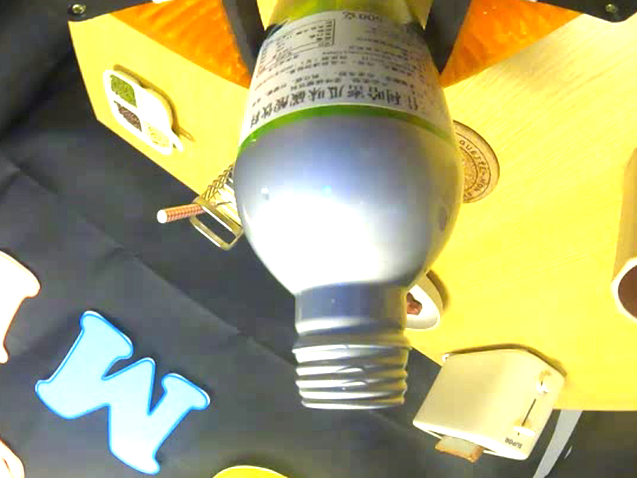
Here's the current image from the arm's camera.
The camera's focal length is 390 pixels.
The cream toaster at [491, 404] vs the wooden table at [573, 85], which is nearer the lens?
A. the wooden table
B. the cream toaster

A

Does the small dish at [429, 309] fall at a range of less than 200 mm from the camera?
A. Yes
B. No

B

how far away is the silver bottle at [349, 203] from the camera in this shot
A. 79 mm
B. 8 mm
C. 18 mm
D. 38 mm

A

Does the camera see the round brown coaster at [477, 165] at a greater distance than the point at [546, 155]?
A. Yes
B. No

A

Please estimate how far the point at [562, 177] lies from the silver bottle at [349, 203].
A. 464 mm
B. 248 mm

B

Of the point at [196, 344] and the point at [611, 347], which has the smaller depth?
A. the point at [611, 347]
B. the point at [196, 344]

A

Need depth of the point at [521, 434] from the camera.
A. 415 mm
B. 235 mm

A

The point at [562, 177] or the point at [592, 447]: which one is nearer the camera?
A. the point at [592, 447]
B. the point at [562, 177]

B

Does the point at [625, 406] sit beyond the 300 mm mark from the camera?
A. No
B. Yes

B

